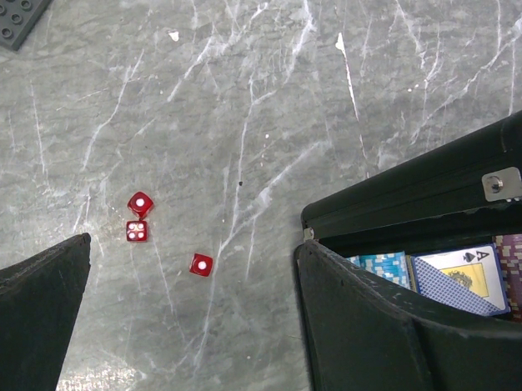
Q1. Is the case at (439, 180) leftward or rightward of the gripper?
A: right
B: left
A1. A: right

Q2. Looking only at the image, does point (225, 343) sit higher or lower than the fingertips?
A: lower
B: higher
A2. A: lower

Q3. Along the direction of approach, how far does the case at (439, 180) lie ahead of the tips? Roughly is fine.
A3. 1 inch

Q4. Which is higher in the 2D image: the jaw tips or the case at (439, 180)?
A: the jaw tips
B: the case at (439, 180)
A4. B: the case at (439, 180)

